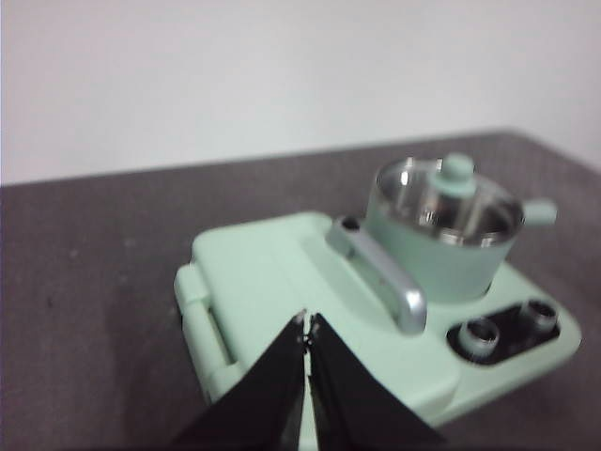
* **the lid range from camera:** 44.3 centimetres
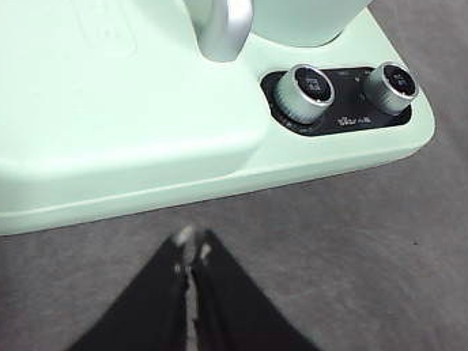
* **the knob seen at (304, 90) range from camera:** 36.9 centimetres
